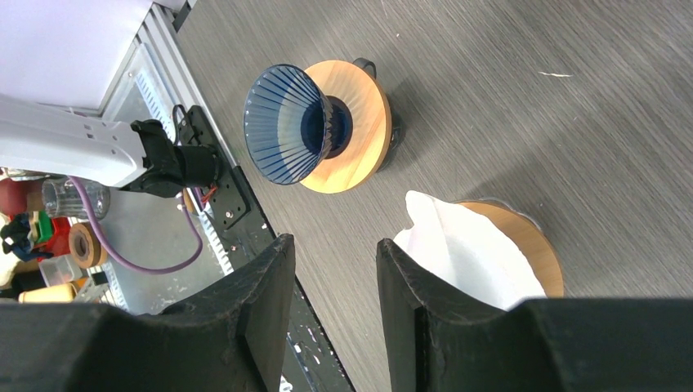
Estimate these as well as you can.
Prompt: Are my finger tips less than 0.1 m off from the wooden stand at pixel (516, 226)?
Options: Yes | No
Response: No

